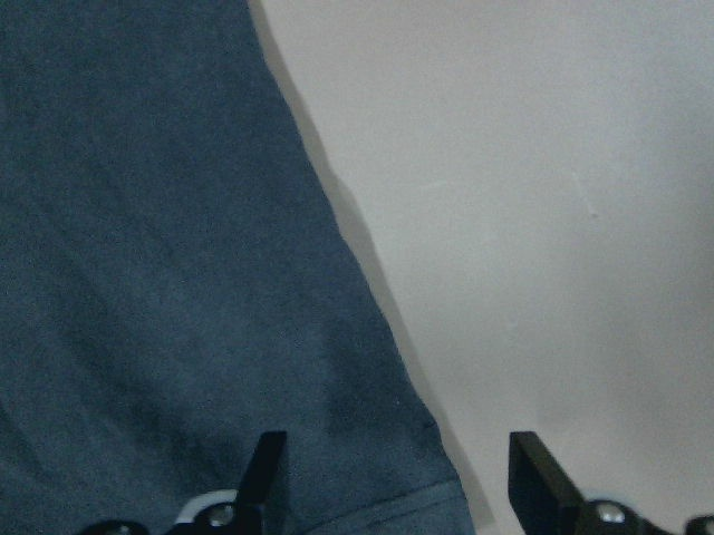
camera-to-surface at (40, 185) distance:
17.3 centimetres
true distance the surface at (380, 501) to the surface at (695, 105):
16.2 centimetres
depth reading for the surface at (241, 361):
17.0 centimetres
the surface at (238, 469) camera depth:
17.3 centimetres
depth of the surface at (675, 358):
16.4 centimetres
